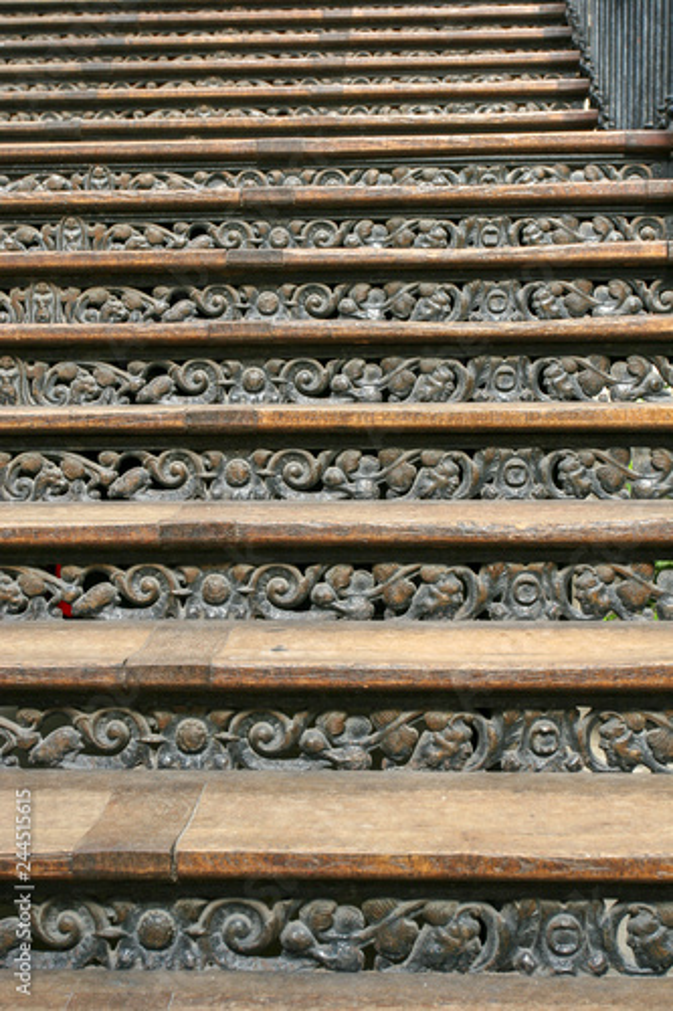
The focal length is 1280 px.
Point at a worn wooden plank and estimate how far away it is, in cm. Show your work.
Pixel: (138, 830)
Opposite edges: (75, 876), (201, 783)
Apparent span = √((201 - 75)² + (876 - 783)²) = 157 px
Physical span ≈ 22.0 cm
Distance = focal length × physical span / apparent span = 1280 × 22.0 / 157 = 179.4 cm
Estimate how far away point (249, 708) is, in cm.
199.3
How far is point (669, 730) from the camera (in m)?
1.96
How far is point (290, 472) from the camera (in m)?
2.33
